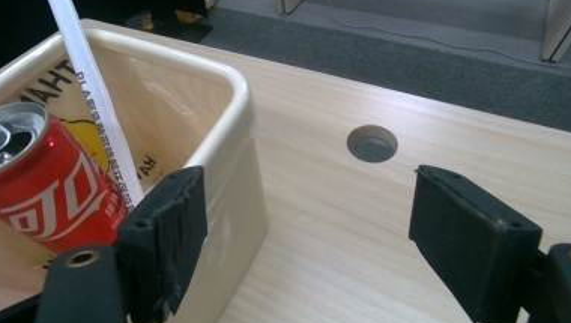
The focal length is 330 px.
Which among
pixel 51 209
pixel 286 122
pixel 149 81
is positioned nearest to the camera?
pixel 51 209

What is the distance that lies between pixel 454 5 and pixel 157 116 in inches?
72.79

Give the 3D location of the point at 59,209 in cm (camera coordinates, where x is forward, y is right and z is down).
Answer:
(17.2, -12.3, 2.6)

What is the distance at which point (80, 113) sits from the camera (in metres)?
0.243

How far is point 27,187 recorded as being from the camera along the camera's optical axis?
0.155 metres

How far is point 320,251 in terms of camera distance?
26.7 centimetres

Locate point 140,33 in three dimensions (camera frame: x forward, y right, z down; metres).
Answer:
(0.505, -0.228, -0.200)

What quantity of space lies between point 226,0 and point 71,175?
193.4cm

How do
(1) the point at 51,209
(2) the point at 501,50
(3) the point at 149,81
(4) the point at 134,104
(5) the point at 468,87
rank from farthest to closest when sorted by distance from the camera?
(2) the point at 501,50
(5) the point at 468,87
(4) the point at 134,104
(3) the point at 149,81
(1) the point at 51,209

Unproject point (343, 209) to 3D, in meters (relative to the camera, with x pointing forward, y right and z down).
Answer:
(0.289, 0.051, 0.042)

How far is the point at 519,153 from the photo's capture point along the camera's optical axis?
0.310 metres

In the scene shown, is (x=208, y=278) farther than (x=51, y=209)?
Yes

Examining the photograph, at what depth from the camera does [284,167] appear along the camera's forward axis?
1.059 ft

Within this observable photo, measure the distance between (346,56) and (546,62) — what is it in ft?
2.616

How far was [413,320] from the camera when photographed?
231 mm

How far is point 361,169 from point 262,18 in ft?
5.246

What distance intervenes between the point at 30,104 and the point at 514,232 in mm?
218

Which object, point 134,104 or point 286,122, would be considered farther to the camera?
point 286,122

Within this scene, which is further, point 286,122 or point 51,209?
point 286,122

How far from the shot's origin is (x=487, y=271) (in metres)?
0.069

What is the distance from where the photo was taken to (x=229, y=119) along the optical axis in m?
0.160

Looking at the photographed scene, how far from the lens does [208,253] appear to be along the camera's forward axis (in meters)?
0.162

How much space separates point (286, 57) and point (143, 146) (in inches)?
50.85
